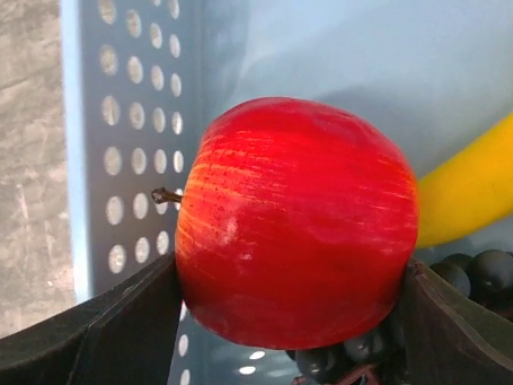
- To put the basket seen at (x=415, y=29) dead centre, is aiming the camera a bit more to the right the correct fix?
- yes
- If you swept your gaze across the photo from one side edge to the other, which edge, right or left, should you start from to reach the basket seen at (x=415, y=29) as early as possible?
- right
